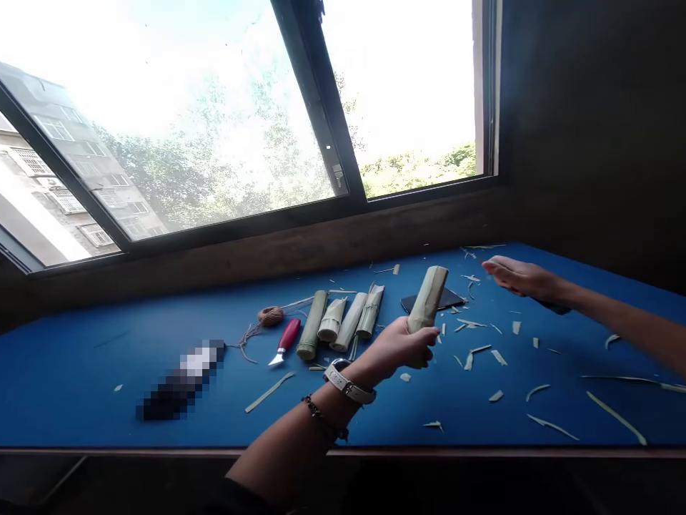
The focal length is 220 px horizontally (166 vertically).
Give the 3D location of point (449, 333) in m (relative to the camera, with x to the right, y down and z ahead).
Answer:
(0.183, 0.174, 0.405)

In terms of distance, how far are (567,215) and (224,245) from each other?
1.125 metres

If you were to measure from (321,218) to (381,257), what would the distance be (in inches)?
10.97

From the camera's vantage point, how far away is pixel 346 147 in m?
0.658

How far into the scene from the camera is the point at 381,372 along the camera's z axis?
251 millimetres

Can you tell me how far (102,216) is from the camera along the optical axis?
79.7 cm

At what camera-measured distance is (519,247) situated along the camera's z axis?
0.713 m

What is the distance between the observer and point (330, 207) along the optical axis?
0.747m

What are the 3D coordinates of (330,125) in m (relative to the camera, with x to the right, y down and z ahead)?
(-0.037, -0.495, 0.633)

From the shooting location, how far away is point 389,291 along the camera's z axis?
581 millimetres

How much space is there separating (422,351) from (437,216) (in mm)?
610

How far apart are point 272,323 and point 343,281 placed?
26.5 cm

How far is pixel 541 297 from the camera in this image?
1.008 ft

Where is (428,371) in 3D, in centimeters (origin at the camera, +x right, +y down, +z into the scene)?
(12.3, 22.0, 33.7)

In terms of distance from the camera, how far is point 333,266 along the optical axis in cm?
83.7

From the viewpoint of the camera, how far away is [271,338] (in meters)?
0.487

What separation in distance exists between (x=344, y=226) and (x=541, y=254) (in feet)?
1.884
